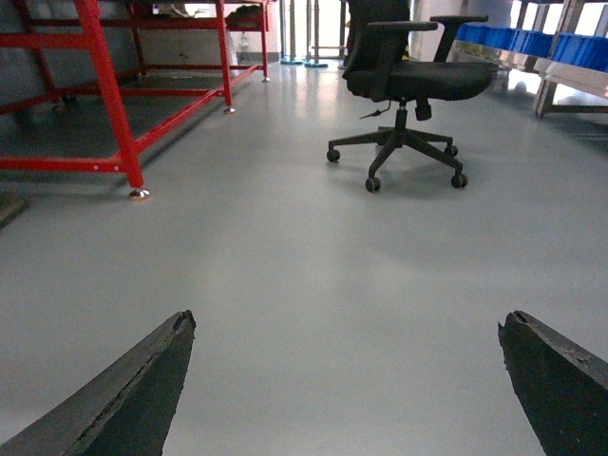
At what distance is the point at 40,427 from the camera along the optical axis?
0.07 metres

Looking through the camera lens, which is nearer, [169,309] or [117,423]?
[117,423]

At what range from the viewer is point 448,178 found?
168.5 cm

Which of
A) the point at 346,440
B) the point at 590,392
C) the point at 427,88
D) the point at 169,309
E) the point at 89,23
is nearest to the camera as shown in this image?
the point at 590,392

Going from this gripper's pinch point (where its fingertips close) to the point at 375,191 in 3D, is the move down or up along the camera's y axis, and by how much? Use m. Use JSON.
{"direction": "up", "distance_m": 0.209}

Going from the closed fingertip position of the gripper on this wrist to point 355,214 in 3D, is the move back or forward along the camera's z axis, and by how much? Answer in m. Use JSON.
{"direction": "forward", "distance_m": 1.290}

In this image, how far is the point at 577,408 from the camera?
0.239ft

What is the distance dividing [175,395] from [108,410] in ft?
0.08

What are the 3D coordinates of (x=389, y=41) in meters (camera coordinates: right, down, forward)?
(0.276, -0.688, 1.328)

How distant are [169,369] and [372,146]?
206.3 centimetres

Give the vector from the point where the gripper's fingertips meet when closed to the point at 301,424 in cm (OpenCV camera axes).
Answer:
(-2.5, 32.0, 59.3)

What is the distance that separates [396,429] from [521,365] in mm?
685

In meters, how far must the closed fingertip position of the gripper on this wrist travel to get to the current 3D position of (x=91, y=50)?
1.45

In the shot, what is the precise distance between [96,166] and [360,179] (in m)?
1.05

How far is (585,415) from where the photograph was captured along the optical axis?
2.80 inches

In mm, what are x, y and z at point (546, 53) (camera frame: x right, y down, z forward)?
(1546, -1202, 2468)

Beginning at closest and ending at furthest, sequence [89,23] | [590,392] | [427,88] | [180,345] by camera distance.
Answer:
1. [590,392]
2. [180,345]
3. [89,23]
4. [427,88]

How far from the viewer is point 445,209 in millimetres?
1426

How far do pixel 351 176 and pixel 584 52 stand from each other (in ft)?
4.92

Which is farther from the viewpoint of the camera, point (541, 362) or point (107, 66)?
point (107, 66)

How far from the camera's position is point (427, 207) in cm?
144.1

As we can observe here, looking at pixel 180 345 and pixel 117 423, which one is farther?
pixel 180 345

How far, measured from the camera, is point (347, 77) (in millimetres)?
1563

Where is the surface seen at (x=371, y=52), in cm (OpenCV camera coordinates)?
(24.5, -73.6, 150.9)

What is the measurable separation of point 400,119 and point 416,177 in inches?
10.81

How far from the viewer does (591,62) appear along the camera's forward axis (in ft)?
6.46

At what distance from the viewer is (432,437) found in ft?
2.20
